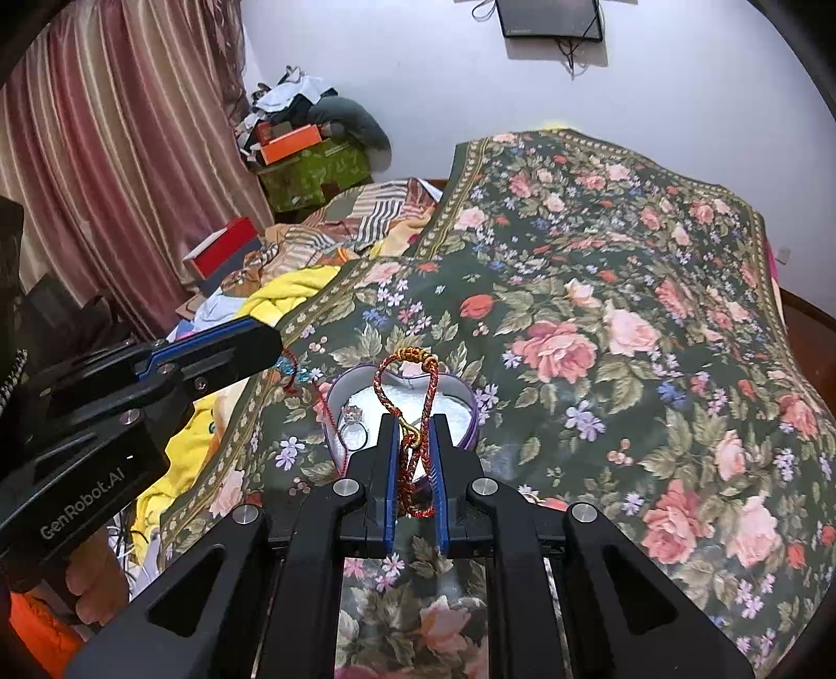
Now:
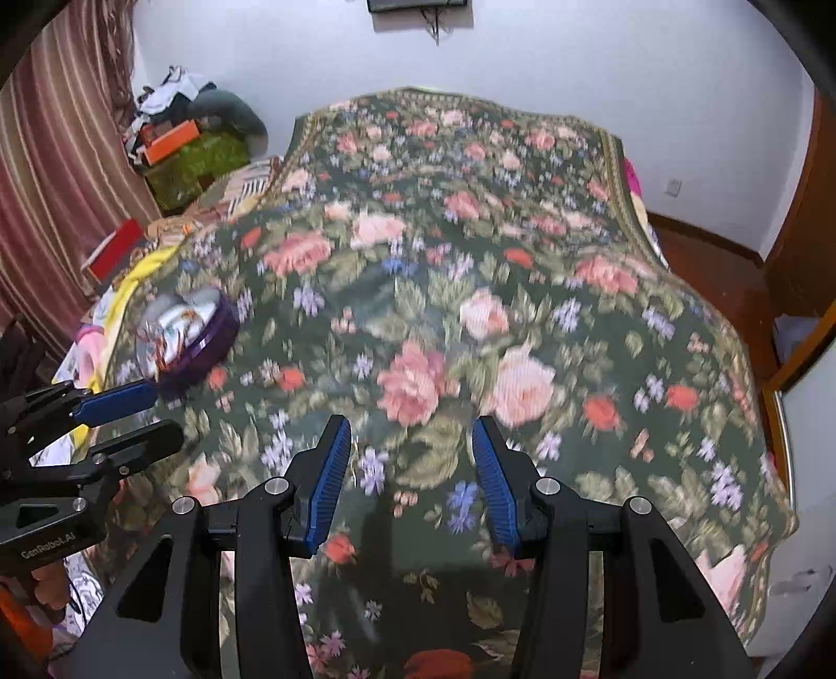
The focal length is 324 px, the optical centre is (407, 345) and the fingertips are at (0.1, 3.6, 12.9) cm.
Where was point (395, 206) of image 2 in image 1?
[632, 300]
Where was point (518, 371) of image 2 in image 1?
[755, 518]
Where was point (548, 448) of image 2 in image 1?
[766, 585]
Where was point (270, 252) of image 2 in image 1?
[519, 338]
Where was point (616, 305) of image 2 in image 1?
[809, 452]
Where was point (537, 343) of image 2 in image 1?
[769, 493]
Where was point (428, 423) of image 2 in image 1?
[686, 562]
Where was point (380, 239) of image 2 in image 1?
[638, 348]
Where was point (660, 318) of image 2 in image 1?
[826, 460]
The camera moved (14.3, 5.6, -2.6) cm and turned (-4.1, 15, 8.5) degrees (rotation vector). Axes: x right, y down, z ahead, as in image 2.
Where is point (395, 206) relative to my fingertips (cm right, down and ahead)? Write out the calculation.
In image 1: (632, 300)
Lens distortion: too large to triangulate
Depth ≈ 31.1 cm
Right of the camera ≈ -1.3 cm
Down from the camera ≈ -14.3 cm
Offset = (right, down, depth) − fingertips = (-1.3, -14.3, 31.1) − (0.1, 3.6, 12.9) = (-1.4, -17.9, 18.2) cm
Between the fingers? no
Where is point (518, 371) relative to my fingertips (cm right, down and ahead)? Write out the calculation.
In image 1: (755, 518)
Lens distortion: too large to triangulate
Depth ≈ 17.5 cm
Right of the camera ≈ 6.2 cm
Down from the camera ≈ 1.5 cm
Offset = (right, down, depth) − fingertips = (6.2, 1.5, 17.5) − (0.1, 3.6, 12.9) = (6.1, -2.1, 4.6) cm
Between the fingers? no
